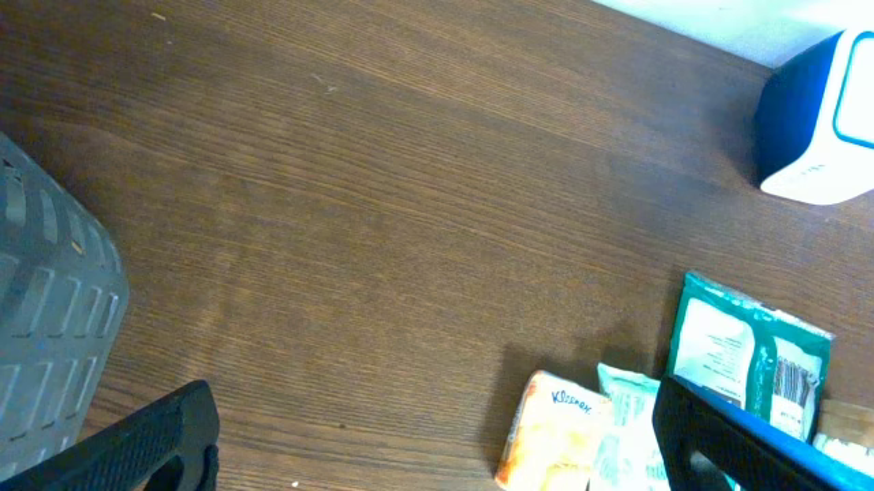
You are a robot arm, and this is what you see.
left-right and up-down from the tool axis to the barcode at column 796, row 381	11.0 in right and 6.8 in down.
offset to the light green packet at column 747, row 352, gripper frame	9.5 in right, 6.0 in down and 7.9 in forward.
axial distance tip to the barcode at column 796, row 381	7.5 in.
